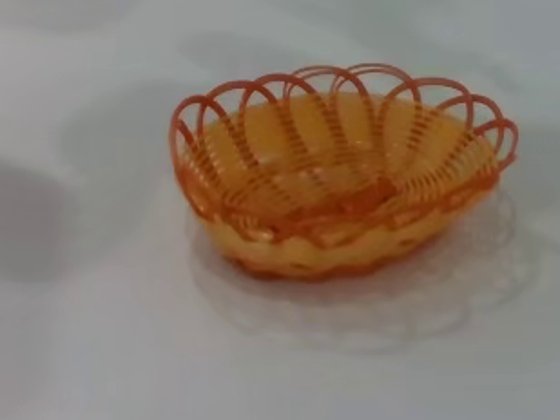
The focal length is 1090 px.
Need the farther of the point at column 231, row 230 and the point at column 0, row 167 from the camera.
The point at column 0, row 167.

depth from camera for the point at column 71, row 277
45.2 centimeters.

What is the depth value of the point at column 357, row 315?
45.0 centimeters.

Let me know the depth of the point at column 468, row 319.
45.6 centimeters.

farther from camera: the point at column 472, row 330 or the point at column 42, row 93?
The point at column 42, row 93.

